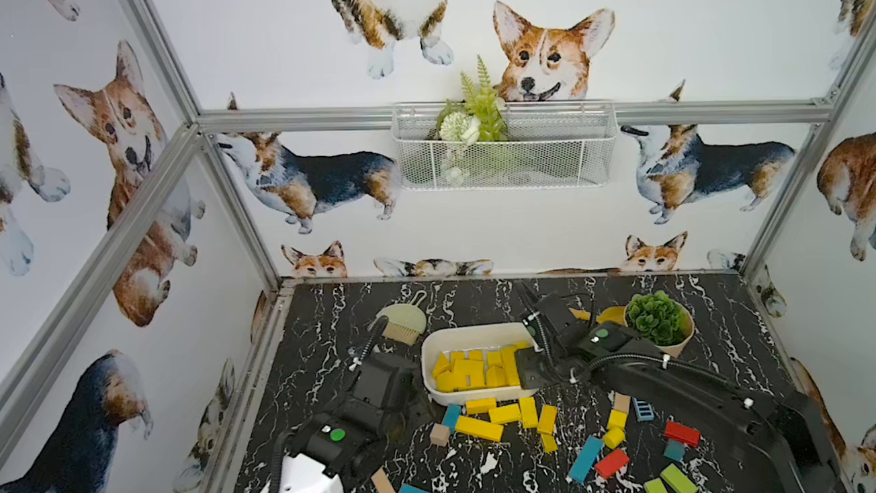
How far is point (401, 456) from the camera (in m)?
0.95
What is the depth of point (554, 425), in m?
0.98
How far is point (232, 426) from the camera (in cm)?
103.6
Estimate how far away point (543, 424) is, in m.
0.97
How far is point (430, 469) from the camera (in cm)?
92.5
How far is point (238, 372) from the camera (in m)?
1.10
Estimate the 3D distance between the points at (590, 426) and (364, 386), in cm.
53.9
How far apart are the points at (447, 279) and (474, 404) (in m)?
0.39
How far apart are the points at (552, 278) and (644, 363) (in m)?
0.70
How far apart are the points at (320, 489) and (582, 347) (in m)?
0.34
